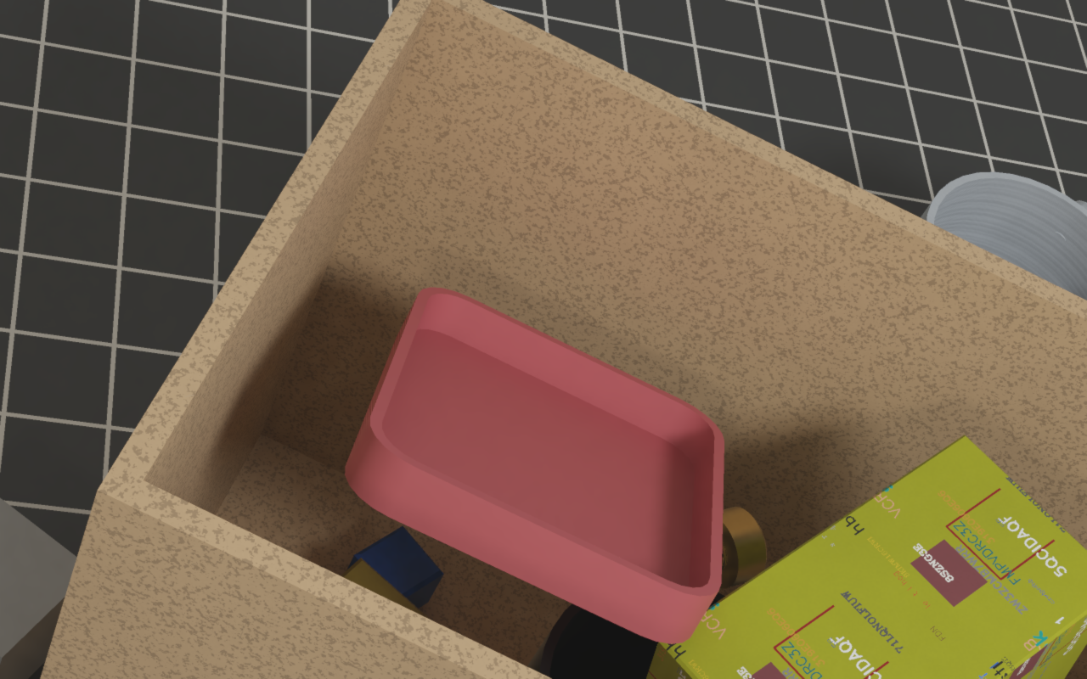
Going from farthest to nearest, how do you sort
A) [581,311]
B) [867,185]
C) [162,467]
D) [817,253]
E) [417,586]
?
[867,185], [417,586], [581,311], [817,253], [162,467]

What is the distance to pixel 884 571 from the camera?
560 mm

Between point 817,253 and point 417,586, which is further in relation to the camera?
point 417,586

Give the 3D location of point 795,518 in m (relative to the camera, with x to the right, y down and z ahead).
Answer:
(0.082, 0.058, 0.691)

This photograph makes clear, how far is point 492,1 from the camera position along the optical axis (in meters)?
0.929

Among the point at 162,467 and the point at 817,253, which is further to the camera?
the point at 817,253

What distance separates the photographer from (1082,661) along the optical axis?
27.38 inches

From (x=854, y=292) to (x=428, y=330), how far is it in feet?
0.405

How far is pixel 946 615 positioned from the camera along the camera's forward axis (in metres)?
0.554

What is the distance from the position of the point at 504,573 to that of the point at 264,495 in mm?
88

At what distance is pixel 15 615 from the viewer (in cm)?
63.4

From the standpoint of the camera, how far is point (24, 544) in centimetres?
64.9

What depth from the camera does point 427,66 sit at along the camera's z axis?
606mm

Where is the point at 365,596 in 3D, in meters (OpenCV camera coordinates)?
(-0.039, 0.056, 0.464)

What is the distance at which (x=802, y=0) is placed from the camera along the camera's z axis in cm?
100.0

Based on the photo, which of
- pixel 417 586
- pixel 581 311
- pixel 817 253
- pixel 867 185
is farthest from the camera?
pixel 867 185

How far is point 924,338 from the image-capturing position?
619 millimetres

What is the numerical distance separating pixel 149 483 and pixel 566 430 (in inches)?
6.07

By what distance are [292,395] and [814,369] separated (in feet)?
0.620

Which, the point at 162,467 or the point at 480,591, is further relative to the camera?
the point at 480,591

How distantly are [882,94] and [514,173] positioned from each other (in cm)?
39.4

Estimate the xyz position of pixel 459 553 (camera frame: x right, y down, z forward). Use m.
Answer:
(-0.029, 0.075, 0.746)

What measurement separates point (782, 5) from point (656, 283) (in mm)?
390
